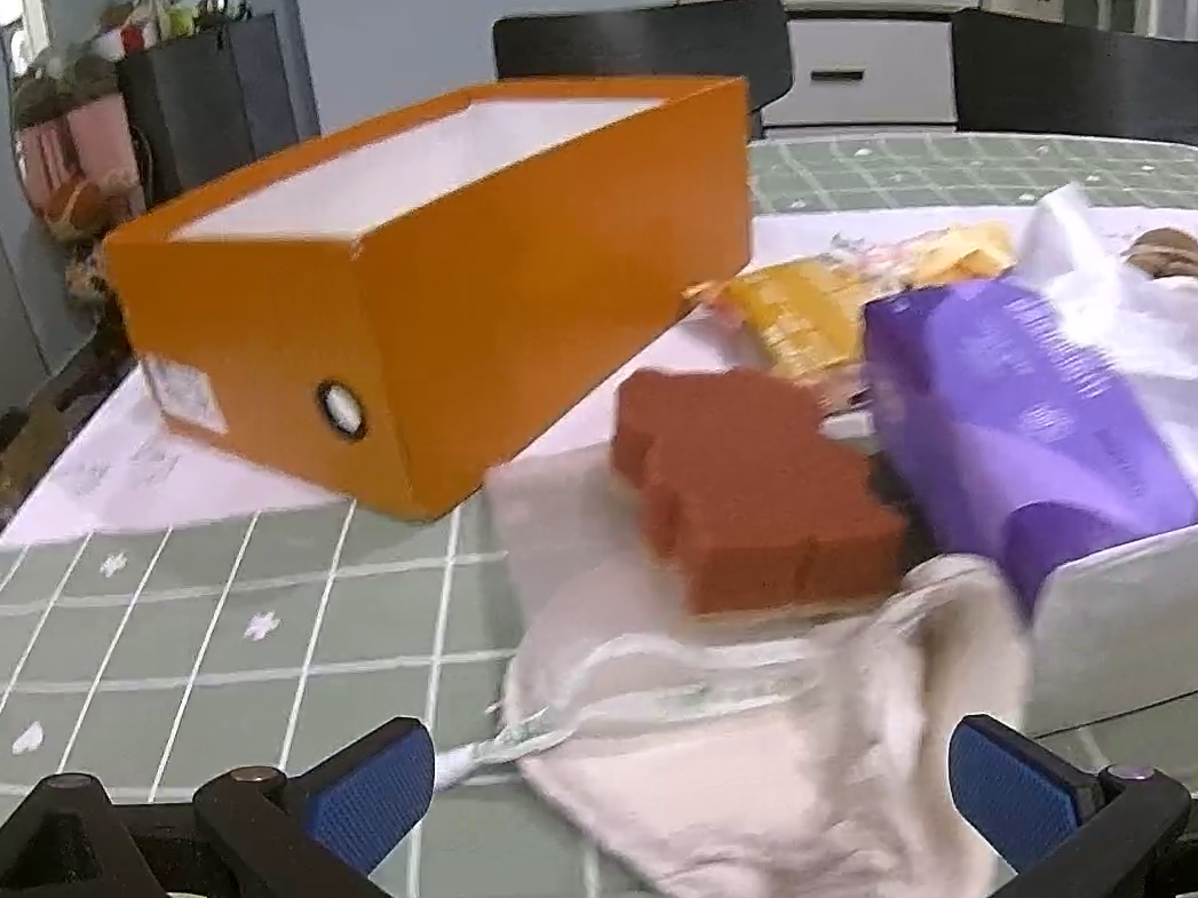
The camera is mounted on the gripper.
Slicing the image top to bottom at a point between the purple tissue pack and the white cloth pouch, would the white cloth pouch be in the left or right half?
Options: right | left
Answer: left
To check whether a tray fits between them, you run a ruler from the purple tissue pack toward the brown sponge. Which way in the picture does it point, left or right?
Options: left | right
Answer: left
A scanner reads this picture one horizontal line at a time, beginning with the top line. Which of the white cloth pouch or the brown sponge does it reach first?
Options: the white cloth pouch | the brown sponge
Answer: the brown sponge
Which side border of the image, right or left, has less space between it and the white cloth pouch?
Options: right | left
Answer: right
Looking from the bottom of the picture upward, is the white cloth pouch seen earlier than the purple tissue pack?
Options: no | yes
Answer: yes
